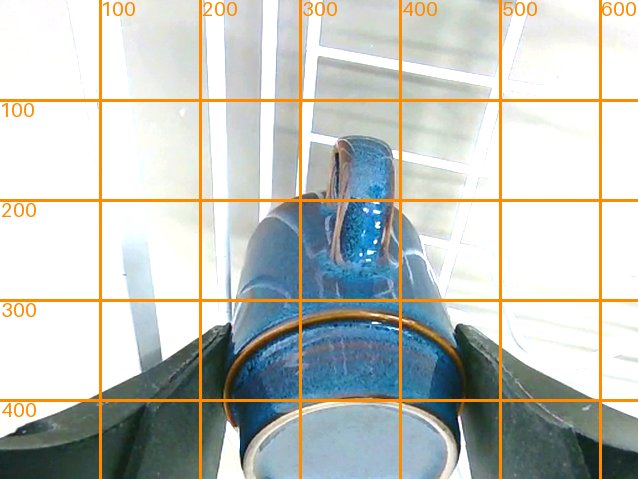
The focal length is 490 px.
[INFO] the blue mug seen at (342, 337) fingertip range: 1.6 inches
